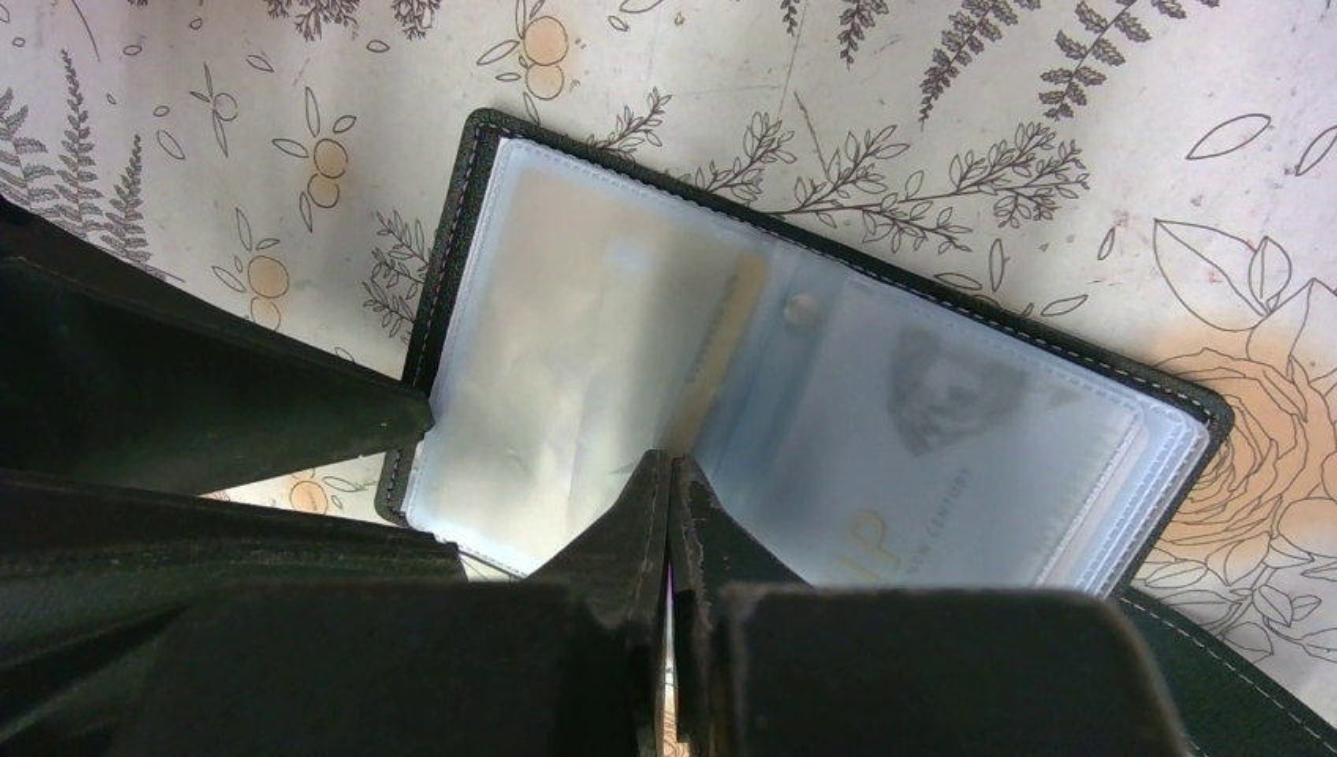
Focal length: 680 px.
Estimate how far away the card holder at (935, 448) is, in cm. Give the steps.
True span ≈ 15.9 cm
Edge pixels: (419, 308), (1124, 581)
Span in the image = √((1124 − 419)² + (581 − 308)²) = 756 px
Depth = focal length × true span / span in the image = 680 × 15.9 / 756 = 14.3 cm
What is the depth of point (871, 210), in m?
0.13
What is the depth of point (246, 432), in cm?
13.8
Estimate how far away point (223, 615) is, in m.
0.03
